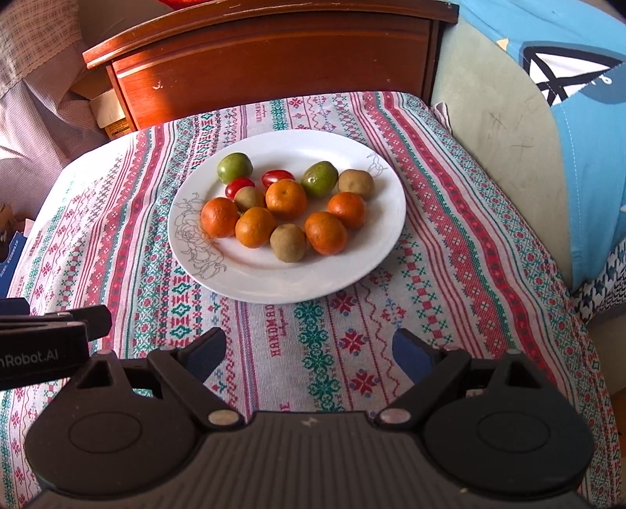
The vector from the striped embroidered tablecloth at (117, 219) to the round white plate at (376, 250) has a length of 0.259 m.
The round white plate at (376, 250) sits 0.205 m from the camera.
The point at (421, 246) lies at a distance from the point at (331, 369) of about 0.114 m.
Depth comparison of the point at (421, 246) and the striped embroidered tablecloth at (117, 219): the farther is the striped embroidered tablecloth at (117, 219).
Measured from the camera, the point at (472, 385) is 0.076 m away.
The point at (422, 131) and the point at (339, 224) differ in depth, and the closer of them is the point at (339, 224).
